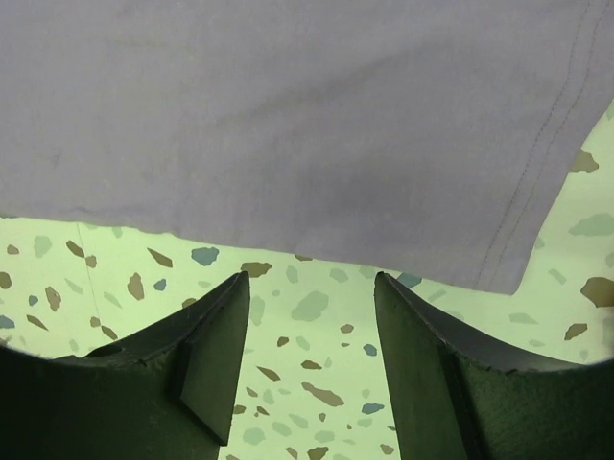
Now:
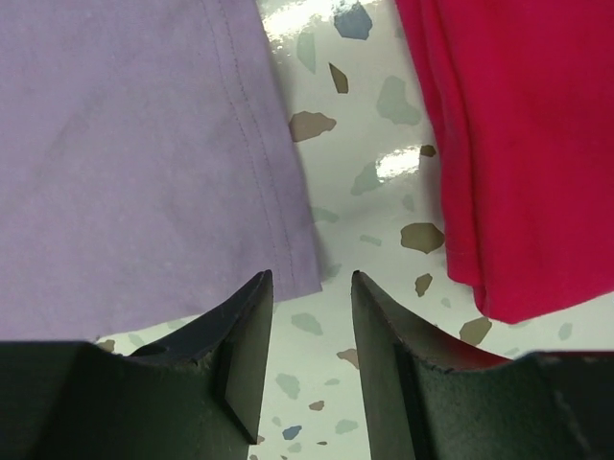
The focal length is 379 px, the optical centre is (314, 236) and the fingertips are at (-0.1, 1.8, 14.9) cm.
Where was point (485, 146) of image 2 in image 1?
out of view
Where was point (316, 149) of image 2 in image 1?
[569, 182]
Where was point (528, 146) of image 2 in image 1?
out of view
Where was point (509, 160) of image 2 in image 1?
out of view
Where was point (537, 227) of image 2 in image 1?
out of view
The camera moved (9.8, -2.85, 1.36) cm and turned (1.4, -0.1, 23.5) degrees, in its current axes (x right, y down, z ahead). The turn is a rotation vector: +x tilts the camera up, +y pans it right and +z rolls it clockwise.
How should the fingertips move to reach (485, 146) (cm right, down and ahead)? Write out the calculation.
Match in image 1: out of view, so can't triangulate
Estimated depth ~ 13.1 cm
Right of the camera = (x - centre x) * depth / focal length = (485 - 314) * 13.1 / 379 = 5.9 cm
Down from the camera = (y - centre y) * depth / focal length = (146 - 236) * 13.1 / 379 = -3.1 cm
From the fingertips = (right, down, depth) - fingertips = (5.9, -3.1, 13.1) - (-0.1, 1.8, 14.9) = (6.0, -4.9, -1.8) cm
If I closed now, would that point be between the fingertips? no
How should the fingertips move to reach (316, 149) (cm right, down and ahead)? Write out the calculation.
Match in image 1: (569, 182)
Lens distortion: small
Without the rotation = (569, 182) rotated by (-1.4, 0.1, -23.5) degrees = (528, 94)
Disparity in x = 528 - 316 = 212 px
Pixels from centre = 528 - 314 = 214 px
Depth = (focal length * move right - pixels from centre * move ahead) / disparity = (379 * 9.8 - 214 * 1.36) / 212 = (3714.2 - 291.04) / 212 = 3423.16 / 212 = 16.1 cm
Right of the camera = (x - centre x) * depth / focal length = (316 - 314) * 16.1 / 379 = 0.1 cm
Down from the camera = (y - centre y) * depth / focal length = (149 - 236) * 16.1 / 379 = -3.7 cm
From the fingertips = (right, down, depth) - fingertips = (0.1, -3.7, 16.1) - (-0.1, 1.8, 14.9) = (0.2, -5.5, 1.2) cm
If I closed now, would that point be between the fingertips? no
